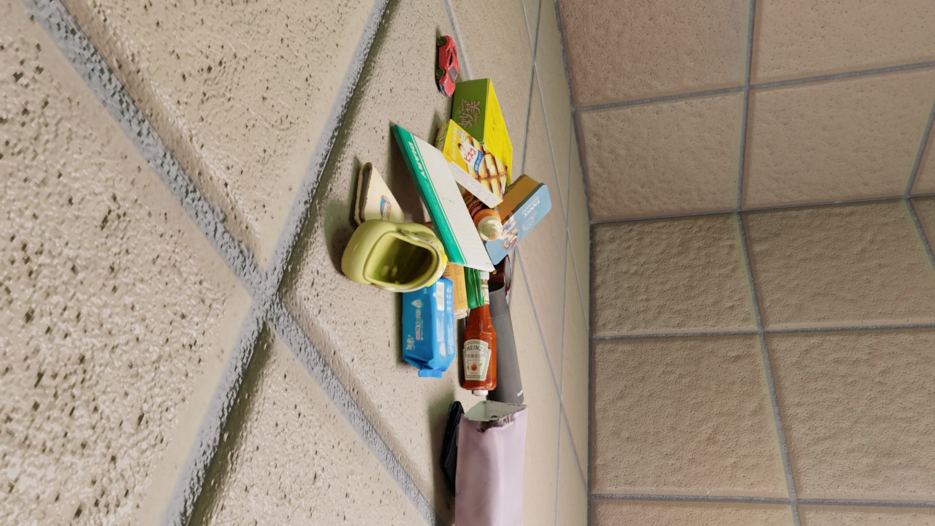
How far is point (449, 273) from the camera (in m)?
0.967
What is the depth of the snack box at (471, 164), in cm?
111.4
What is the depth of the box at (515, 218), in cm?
126.4
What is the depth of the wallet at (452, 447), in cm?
106.9
